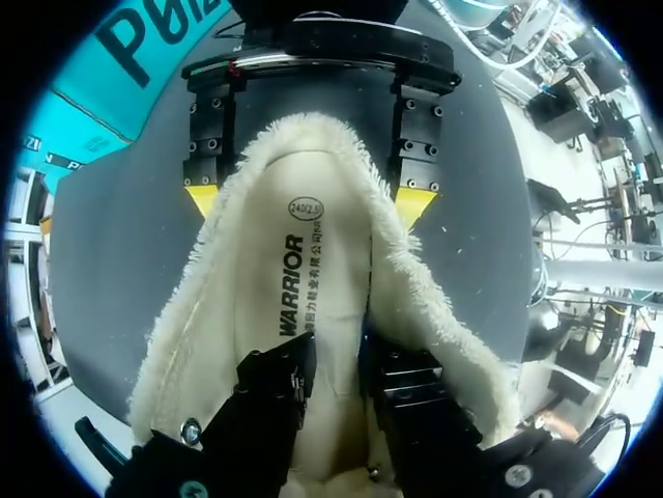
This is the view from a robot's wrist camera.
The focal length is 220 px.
Question: What's the distance from my viewpoint to the printed insole at (312, 281)?
Answer: 10.2 cm

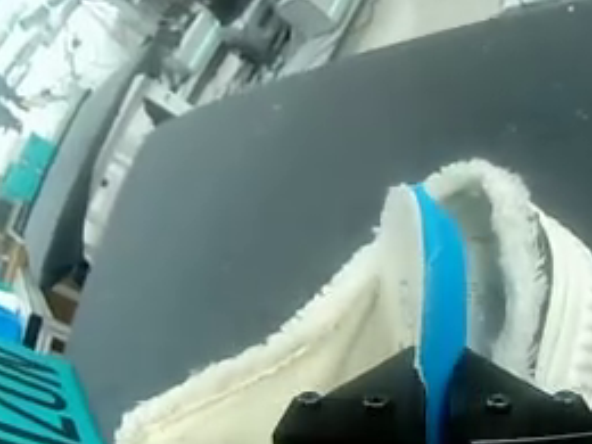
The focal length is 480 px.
Question: What's the distance from my viewpoint to the spot at (278, 288)?
Answer: 27.0 cm

